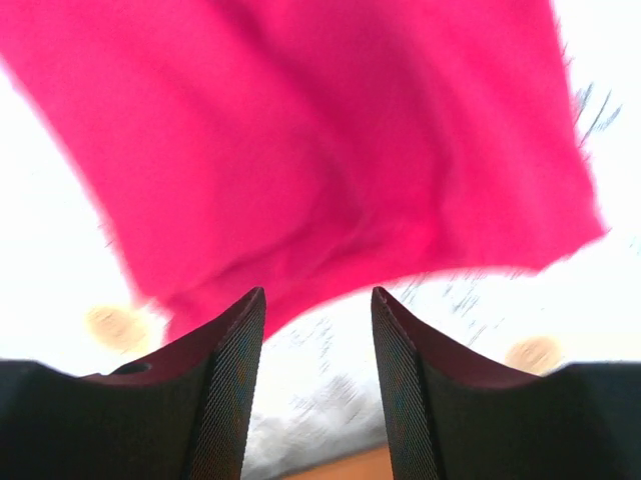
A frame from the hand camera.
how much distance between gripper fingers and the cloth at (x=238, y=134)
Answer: 8.6 centimetres
